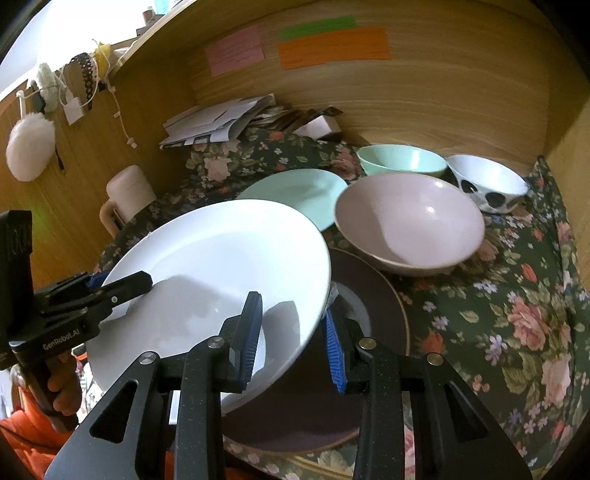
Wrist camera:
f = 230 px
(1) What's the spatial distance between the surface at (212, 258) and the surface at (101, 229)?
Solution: approximately 36.0 cm
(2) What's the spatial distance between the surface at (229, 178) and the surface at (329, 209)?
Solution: approximately 20.7 cm
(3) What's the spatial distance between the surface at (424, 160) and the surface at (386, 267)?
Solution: approximately 26.3 cm
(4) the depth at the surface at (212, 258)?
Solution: approximately 17.1 cm
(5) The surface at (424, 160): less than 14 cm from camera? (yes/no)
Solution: no
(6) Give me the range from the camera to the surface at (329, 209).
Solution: approximately 30.9 cm
